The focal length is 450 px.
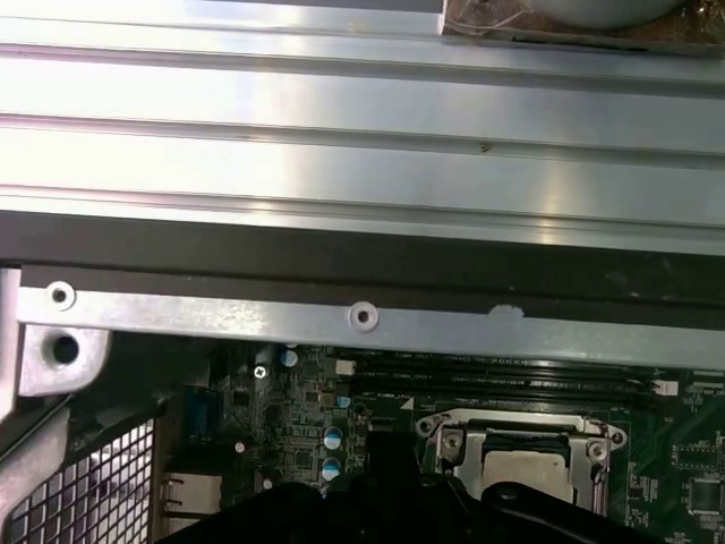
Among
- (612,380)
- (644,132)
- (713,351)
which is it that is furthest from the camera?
(644,132)

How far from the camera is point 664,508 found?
0.22 m

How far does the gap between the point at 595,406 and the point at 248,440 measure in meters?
0.17

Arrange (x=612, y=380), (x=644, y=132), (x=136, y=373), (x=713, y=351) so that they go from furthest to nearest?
(x=644, y=132) → (x=612, y=380) → (x=136, y=373) → (x=713, y=351)

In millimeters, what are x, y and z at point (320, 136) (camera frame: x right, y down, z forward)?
(-22, -77, 248)

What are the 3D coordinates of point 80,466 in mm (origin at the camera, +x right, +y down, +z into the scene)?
(-85, 58, 136)

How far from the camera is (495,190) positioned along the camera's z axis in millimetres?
246

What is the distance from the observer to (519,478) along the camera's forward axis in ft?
0.69

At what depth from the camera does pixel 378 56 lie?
24.9 cm

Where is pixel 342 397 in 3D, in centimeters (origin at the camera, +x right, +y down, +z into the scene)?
(-0.8, 5.7, 21.5)

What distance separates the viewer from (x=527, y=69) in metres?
0.25

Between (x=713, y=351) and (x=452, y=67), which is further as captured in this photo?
(x=452, y=67)

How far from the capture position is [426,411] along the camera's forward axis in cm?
21.9

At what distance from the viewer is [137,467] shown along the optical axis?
0.563 feet

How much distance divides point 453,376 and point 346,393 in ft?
0.17

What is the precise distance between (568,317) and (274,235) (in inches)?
1.94

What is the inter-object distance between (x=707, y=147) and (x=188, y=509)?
31.9 centimetres

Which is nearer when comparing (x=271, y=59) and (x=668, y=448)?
(x=668, y=448)

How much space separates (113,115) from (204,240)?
0.725 feet

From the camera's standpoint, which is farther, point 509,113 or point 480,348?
point 509,113

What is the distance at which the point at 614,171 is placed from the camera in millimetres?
245

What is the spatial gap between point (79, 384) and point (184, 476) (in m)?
0.14

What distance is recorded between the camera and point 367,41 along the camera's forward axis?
25.0 centimetres
